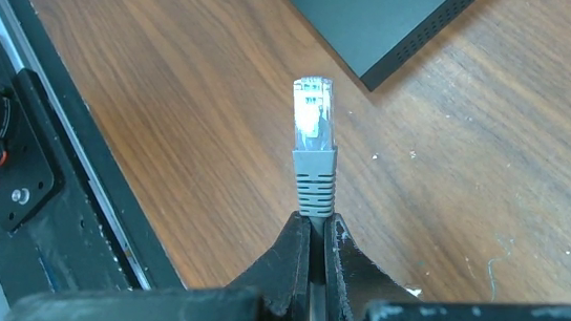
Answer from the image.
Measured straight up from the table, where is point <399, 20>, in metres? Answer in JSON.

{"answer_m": 0.025}

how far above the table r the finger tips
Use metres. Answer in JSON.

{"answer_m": 0.095}

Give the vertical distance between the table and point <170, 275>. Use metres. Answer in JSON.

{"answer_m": 0.000}

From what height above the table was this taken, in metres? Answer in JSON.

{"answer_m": 0.234}

